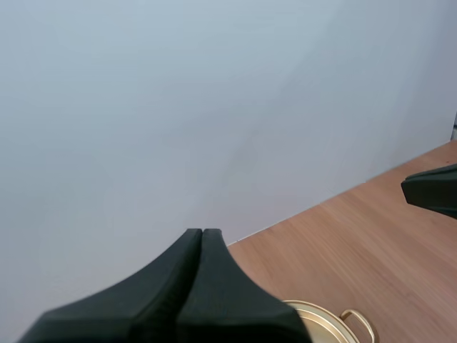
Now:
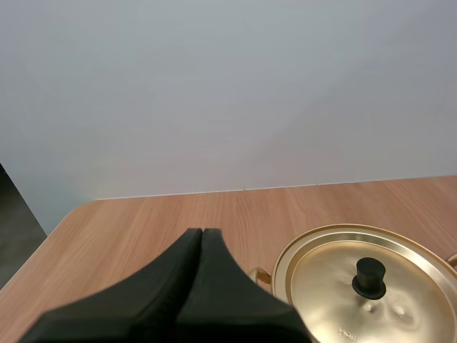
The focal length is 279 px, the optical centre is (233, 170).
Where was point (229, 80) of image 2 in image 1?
[131, 194]
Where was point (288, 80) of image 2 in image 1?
[186, 176]
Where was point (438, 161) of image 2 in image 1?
[323, 190]
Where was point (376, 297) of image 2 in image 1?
out of view
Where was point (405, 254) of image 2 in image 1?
[315, 317]
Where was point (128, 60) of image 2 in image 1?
[18, 211]
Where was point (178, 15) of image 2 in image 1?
[59, 159]
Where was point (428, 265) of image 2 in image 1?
[331, 324]
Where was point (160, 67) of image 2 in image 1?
[57, 206]
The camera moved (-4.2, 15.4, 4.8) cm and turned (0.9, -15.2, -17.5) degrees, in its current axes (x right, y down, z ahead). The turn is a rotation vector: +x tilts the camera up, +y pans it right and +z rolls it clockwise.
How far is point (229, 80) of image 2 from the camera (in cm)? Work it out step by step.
Match in image 1: (131, 194)
Lens distortion: small
Corrected for the turn = (131, 194) rotated by (-0.9, 15.2, 17.5) degrees = (205, 178)
Shift in y = 178 - 80 = 98 px
Pixels from centre = 178 - 170 = 8 px
Depth = (focal length × move down - pixels from centre × move ahead) / shift = (279 × 15.4 - 8 × 4.8) / 98 = (4296.6 - 38.4) / 98 = 4258.2 / 98 = 43.5 cm
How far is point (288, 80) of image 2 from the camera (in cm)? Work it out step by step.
Match in image 1: (186, 176)
Lens distortion: small
Corrected for the turn = (186, 176) rotated by (-0.9, 15.2, 17.5) degrees = (259, 177)
Shift in y = 177 - 80 = 97 px
Pixels from centre = 177 - 170 = 7 px
Depth = (focal length × move down - pixels from centre × move ahead) / shift = (279 × 15.4 - 7 × 4.8) / 97 = (4296.6 - 33.6) / 97 = 4263 / 97 = 43.9 cm
